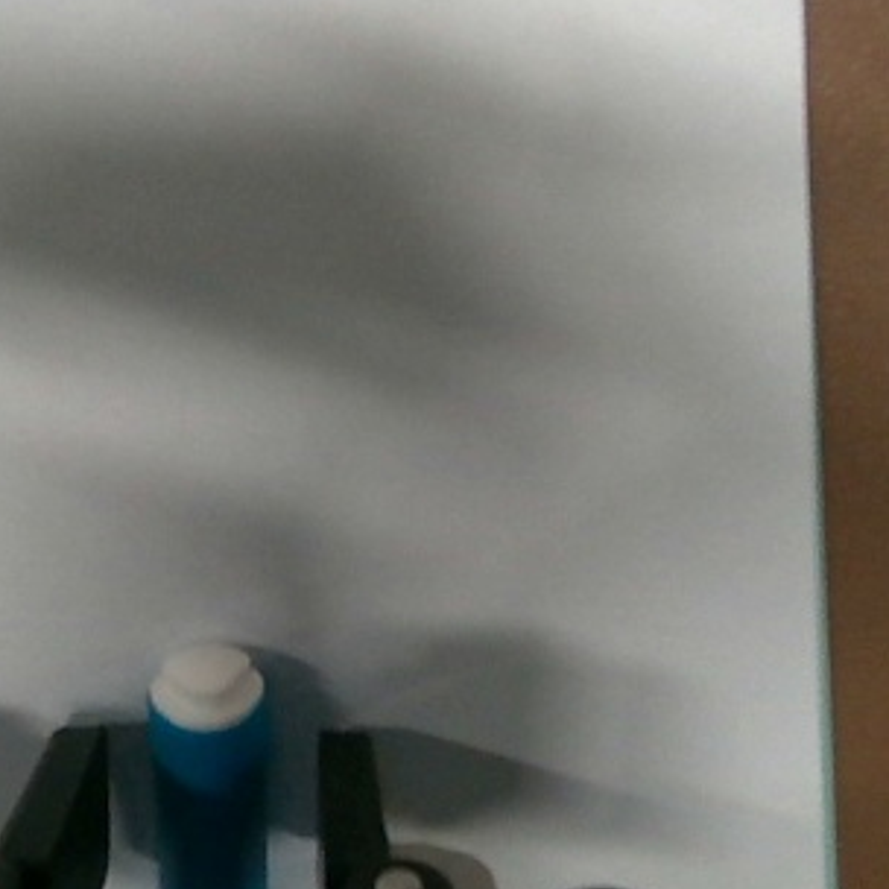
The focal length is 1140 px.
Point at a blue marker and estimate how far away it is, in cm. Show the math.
Pixel: (206, 855)
Edge pixels: (159, 865), (267, 865)
Size in the image = 267 - 159 = 108 px
Real size ≈ 1.5 cm
Depth = focal length * real size / size in the image = 1140 * 1.5 / 108 = 15.8 cm
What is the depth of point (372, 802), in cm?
13.7
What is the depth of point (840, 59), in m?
0.136
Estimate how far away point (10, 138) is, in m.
0.138
